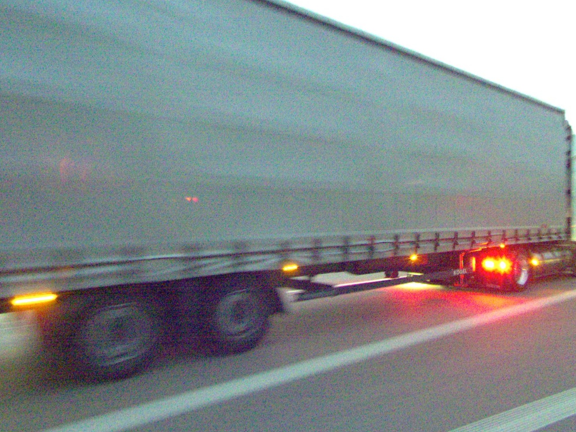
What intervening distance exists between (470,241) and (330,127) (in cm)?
377

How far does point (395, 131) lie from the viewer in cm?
652

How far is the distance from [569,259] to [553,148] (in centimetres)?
276

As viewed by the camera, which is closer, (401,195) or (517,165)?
(401,195)

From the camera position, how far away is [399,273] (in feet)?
24.4

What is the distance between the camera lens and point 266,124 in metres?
4.99

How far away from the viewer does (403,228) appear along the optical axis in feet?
21.5

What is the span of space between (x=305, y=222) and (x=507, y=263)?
18.4 ft

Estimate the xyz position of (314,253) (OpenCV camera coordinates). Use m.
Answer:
(0.34, 0.46, 5.49)

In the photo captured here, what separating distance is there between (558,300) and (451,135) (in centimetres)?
343

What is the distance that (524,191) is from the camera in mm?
9020

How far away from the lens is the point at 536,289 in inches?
355

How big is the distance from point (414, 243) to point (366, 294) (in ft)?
6.82

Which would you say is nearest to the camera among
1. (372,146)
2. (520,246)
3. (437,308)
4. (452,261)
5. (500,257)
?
(372,146)

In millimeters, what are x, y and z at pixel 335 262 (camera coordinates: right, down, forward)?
(601, 558, 5474)

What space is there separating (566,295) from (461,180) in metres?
3.26

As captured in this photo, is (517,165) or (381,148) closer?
(381,148)

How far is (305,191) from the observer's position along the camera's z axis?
5.33 metres

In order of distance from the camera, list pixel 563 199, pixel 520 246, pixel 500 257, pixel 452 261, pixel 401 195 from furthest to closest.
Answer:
pixel 563 199 > pixel 520 246 > pixel 500 257 > pixel 452 261 > pixel 401 195

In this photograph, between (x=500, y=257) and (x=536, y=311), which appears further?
(x=500, y=257)

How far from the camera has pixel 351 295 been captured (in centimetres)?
839

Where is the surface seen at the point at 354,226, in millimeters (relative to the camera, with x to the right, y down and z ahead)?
(884, 141, 5774)

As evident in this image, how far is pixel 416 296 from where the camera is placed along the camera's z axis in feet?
26.7
